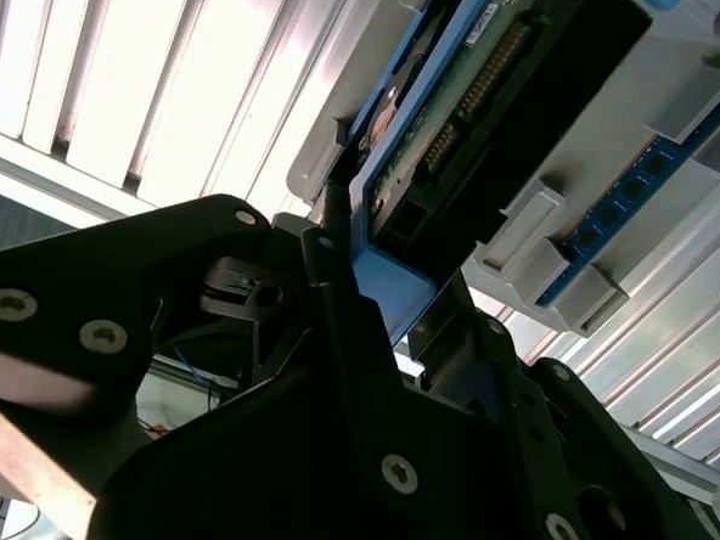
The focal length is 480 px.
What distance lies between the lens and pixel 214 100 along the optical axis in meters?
0.243

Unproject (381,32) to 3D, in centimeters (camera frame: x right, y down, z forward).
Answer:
(1.0, -11.0, 22.4)

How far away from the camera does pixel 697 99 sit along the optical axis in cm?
22.8

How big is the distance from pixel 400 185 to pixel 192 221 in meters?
0.048

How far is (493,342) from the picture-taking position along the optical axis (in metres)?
0.113

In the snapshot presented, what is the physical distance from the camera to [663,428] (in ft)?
1.230

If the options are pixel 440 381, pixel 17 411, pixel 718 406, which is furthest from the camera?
pixel 718 406

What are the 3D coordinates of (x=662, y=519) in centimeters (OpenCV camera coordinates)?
(5.3, 4.4, 8.4)

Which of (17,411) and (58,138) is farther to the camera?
(58,138)

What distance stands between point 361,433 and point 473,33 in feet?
0.307

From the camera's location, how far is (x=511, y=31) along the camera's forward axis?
9.3cm

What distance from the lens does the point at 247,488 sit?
0.196ft

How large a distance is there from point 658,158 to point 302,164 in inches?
7.11

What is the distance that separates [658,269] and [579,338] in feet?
0.214

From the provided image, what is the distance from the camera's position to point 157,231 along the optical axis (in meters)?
0.089

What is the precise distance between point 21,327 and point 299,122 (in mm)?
207

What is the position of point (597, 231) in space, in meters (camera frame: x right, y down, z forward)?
(0.127, -0.020, 0.259)

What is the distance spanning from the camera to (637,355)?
335 mm

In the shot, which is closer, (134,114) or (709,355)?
(134,114)

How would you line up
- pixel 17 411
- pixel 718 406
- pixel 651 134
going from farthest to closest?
1. pixel 718 406
2. pixel 651 134
3. pixel 17 411

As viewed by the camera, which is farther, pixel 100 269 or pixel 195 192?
pixel 195 192

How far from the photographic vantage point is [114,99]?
241mm

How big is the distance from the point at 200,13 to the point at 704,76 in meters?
0.240
